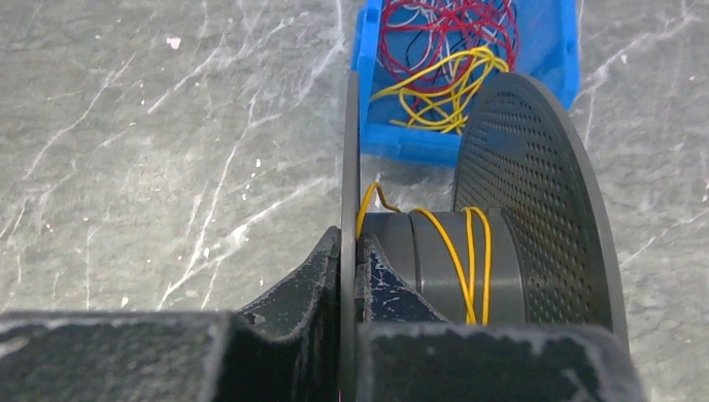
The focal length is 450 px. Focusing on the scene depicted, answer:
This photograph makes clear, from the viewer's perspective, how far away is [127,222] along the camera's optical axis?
35.3 centimetres

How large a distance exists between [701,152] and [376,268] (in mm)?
466

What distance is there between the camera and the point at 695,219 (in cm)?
40.2

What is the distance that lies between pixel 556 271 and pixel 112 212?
0.335m

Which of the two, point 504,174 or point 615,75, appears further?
point 615,75

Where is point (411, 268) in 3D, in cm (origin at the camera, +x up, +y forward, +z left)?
(-2.4, 16.0, -2.1)

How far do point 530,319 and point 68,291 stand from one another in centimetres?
33.1

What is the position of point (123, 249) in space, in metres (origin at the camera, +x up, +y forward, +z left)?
(-0.037, 0.348, 0.177)

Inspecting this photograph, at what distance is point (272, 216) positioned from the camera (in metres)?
0.365

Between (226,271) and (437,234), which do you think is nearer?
(437,234)

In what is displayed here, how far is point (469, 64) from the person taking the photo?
37.1 cm

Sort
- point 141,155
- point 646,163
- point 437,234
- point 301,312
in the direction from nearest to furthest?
point 301,312 → point 437,234 → point 141,155 → point 646,163

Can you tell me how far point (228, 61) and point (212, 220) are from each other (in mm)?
143

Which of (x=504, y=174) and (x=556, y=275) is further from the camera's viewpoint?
(x=504, y=174)

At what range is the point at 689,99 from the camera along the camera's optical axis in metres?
0.435

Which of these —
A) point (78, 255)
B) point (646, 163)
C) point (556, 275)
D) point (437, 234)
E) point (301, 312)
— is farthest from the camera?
point (646, 163)

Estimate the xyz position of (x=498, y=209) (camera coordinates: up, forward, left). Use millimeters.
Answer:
(-3, 177, -58)

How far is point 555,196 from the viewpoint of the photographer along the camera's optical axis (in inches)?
5.18

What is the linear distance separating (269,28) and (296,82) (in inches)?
2.39

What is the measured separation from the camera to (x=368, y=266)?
0.358 feet

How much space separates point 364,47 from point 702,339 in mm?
380

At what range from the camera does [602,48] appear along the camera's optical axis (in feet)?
1.441

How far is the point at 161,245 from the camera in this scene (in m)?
0.352
